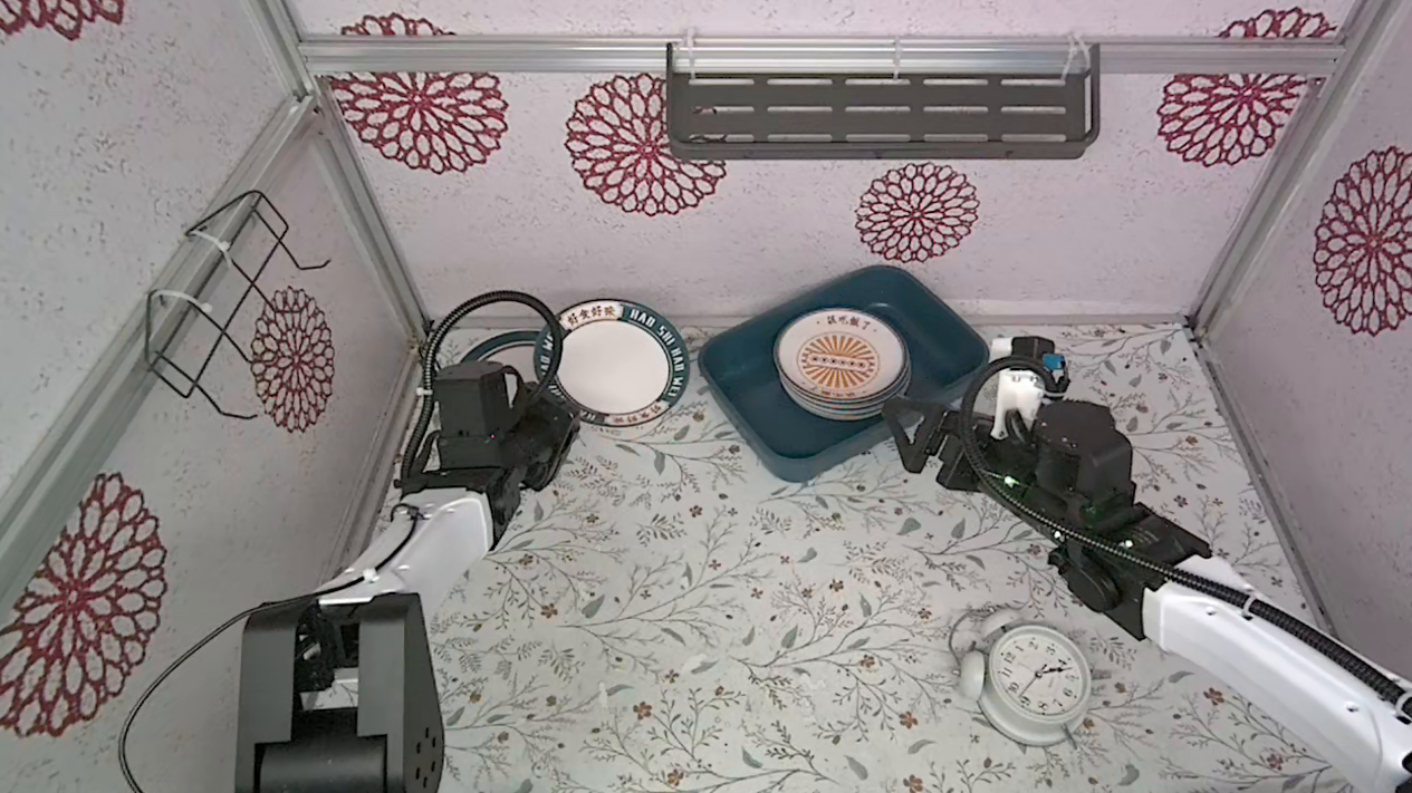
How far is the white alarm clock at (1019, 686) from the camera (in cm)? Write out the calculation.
True size ≈ 12.1 cm
Edge pixels: (1019, 625), (1019, 746)
Apparent size = 746 - 625 = 121 px
Focal length ≈ 830 px
Depth = focal length · true size / apparent size = 830 · 12.1 / 121 = 83.0 cm
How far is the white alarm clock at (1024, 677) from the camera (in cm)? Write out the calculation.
True size ≈ 13.6 cm
Edge pixels: (958, 677), (1091, 677)
Apparent size = 1091 - 958 = 133 px
Depth = focal length · true size / apparent size = 830 · 13.6 / 133 = 84.9 cm
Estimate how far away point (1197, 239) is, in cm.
118.9
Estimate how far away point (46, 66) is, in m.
0.641
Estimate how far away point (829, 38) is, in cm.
95.0
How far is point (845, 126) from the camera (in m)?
0.957
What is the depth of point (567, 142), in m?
1.057
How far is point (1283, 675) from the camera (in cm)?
49.7
